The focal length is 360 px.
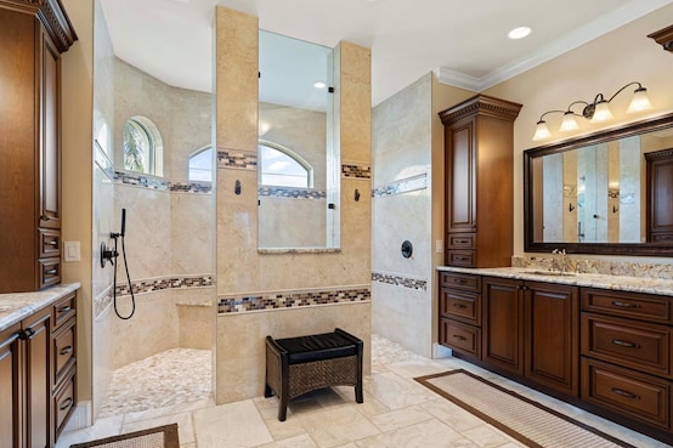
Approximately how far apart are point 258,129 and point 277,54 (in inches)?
32.9

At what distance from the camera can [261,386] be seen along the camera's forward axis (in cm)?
266

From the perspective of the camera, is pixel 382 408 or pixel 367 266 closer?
pixel 382 408

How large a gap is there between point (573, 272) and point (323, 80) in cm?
271

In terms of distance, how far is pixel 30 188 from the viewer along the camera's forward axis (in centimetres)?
185

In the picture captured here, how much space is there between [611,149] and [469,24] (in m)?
1.49

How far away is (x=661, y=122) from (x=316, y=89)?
2634 millimetres

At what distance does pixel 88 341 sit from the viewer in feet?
7.36

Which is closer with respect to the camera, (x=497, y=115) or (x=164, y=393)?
(x=164, y=393)

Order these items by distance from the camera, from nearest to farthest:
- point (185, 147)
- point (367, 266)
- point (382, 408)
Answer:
point (382, 408), point (367, 266), point (185, 147)

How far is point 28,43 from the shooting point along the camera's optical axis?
6.16 feet

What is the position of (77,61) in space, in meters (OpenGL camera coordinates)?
(-1.61, 1.01, -2.28)

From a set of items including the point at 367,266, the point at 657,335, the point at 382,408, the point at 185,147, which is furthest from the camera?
the point at 185,147

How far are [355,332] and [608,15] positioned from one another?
123 inches

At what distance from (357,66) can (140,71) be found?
2174mm

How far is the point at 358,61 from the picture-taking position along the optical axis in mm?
3121

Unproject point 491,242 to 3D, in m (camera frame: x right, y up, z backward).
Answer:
(1.45, -0.17, -3.29)

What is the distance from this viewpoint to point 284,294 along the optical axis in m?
2.78

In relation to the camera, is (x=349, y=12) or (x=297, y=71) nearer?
(x=349, y=12)

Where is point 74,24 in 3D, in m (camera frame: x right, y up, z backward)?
(-1.63, 1.24, -2.29)

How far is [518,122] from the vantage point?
3464mm

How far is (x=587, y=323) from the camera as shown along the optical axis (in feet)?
7.56

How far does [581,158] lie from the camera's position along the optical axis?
2978 mm
